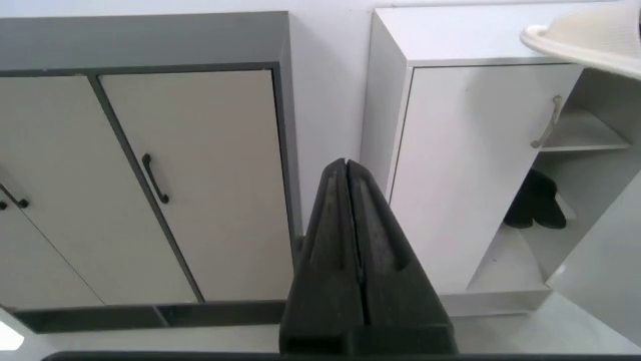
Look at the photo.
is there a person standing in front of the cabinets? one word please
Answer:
no
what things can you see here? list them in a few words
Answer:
two cabinets, dark shoes, white hat, wall, gripper
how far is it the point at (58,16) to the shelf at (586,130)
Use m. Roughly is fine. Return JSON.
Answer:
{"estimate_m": 1.07}
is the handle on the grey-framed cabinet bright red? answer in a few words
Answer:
no, it's black
